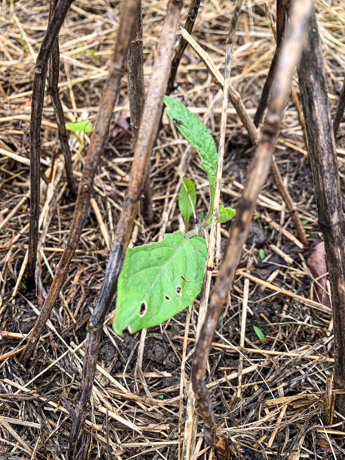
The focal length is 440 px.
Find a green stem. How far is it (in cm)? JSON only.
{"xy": [206, 218], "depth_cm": 35.1}
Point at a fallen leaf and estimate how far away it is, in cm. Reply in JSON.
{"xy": [319, 270], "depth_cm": 37.3}
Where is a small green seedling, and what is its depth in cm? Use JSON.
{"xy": [177, 252], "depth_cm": 29.4}
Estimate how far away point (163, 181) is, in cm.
45.8
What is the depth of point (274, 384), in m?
0.314
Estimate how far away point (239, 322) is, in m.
0.353
